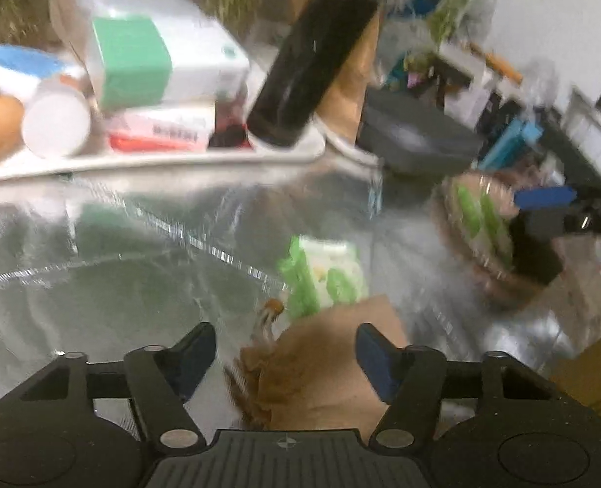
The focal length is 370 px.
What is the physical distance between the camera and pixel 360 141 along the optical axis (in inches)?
17.67

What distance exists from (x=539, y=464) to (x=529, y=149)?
27.78 inches

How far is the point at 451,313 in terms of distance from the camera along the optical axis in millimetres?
354

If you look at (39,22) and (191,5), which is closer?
(39,22)

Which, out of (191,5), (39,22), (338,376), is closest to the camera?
(338,376)

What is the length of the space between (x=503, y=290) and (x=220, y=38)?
45.4 cm

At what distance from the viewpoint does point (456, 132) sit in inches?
18.71

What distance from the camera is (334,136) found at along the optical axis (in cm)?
44.0

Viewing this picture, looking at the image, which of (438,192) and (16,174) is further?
(438,192)

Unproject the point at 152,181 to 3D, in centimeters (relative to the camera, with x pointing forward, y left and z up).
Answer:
(28.2, 12.2, 5.2)

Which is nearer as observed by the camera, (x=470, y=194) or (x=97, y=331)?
(x=97, y=331)

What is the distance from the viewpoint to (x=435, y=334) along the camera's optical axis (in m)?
0.32

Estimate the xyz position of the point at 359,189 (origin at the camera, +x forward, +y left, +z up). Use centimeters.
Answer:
(42.0, -6.9, 6.3)

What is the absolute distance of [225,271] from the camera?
10.19 inches

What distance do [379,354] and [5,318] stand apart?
0.20 meters

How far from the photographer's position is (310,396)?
7.96 inches

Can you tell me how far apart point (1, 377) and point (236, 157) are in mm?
262

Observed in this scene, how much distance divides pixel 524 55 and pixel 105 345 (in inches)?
60.87

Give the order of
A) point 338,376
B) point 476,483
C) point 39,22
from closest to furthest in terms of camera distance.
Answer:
point 476,483, point 338,376, point 39,22

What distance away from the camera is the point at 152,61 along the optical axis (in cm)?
24.1

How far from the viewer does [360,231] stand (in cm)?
36.8

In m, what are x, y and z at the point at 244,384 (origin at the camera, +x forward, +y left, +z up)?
(0.208, 0.034, -0.085)

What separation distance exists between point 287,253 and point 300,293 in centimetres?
4.7
